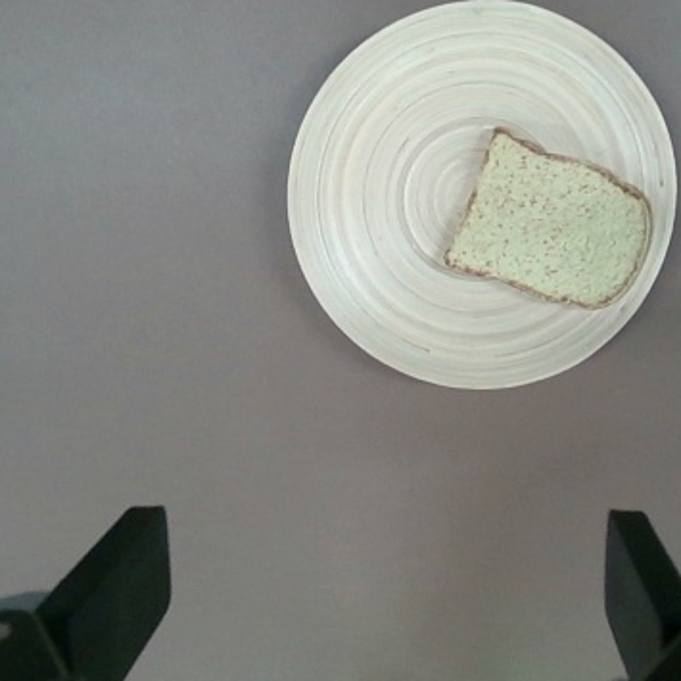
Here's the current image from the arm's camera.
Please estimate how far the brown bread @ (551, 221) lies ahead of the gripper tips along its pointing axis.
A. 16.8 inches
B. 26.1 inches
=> A
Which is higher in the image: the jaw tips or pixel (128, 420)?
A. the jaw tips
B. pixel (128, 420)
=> B
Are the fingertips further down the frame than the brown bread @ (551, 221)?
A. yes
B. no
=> A
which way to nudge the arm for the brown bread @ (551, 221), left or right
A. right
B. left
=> A
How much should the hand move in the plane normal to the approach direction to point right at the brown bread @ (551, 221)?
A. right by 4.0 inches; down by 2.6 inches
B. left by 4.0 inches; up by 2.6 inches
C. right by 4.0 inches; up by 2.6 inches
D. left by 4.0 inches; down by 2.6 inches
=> C
